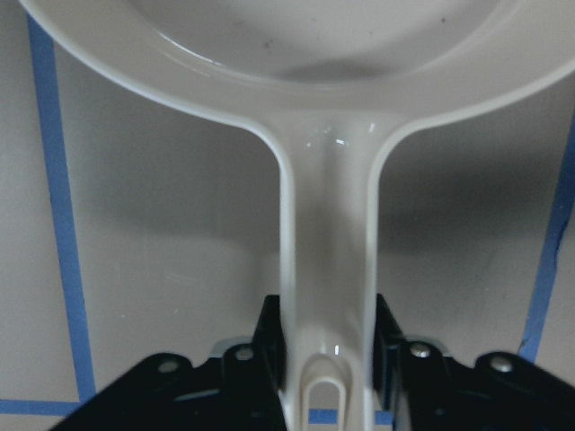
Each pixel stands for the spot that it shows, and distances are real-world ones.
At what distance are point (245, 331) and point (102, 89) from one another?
136 millimetres

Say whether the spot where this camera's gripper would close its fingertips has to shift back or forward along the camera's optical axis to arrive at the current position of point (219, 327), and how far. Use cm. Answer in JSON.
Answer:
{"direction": "forward", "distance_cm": 6.0}

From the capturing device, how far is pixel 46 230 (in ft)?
0.668

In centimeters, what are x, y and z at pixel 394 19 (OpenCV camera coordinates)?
(4.1, -7.9, 17.0)

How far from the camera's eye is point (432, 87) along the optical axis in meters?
0.155

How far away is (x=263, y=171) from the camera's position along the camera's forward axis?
0.197m

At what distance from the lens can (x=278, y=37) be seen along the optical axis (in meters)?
0.171

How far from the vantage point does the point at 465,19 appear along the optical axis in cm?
16.9

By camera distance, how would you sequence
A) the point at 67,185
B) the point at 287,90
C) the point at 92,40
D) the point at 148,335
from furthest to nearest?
1. the point at 148,335
2. the point at 67,185
3. the point at 287,90
4. the point at 92,40

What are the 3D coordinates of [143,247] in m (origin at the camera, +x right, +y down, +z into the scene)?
(-0.074, 0.016, 0.207)

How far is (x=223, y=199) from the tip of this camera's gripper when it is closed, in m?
0.076

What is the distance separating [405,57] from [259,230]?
10.2 cm

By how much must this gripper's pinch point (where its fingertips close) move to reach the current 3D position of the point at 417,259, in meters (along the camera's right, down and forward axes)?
(0.050, -0.016, 0.051)

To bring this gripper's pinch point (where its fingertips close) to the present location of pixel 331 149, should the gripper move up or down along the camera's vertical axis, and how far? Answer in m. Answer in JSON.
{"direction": "up", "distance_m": 0.062}

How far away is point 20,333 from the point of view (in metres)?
0.219

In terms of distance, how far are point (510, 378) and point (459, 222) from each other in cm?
11.7

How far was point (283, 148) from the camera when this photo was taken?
5.36 inches

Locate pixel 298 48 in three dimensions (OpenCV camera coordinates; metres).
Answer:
(0.002, -0.069, 0.173)

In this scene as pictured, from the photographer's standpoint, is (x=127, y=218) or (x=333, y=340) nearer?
(x=333, y=340)

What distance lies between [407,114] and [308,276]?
66mm

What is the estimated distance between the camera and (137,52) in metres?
0.150

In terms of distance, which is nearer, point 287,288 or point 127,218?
point 287,288

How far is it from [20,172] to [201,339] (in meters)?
0.119

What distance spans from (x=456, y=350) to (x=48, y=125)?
232mm

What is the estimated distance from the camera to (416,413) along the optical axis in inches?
3.07

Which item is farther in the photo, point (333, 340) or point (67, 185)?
point (67, 185)

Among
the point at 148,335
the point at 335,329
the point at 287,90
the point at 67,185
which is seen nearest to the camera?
the point at 335,329
